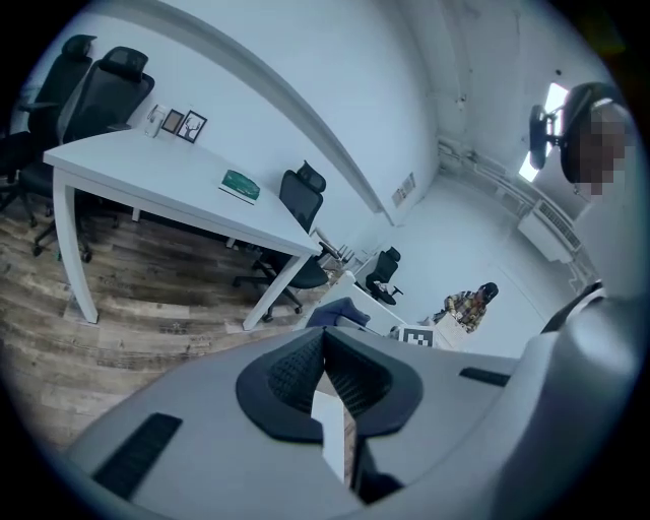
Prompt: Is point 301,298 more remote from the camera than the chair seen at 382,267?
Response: no

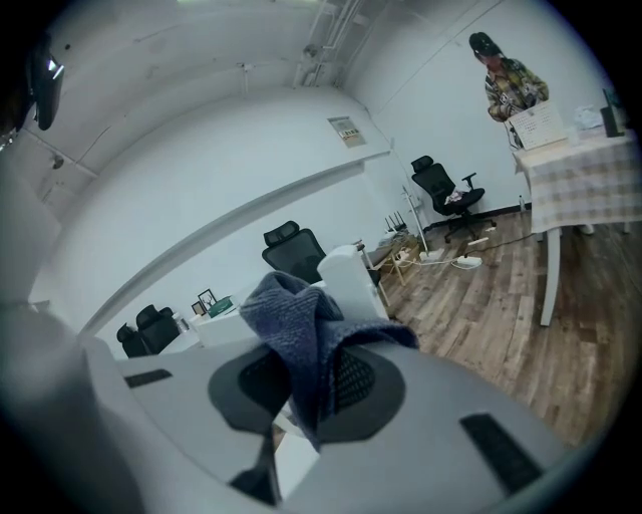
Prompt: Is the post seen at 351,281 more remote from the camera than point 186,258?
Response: no

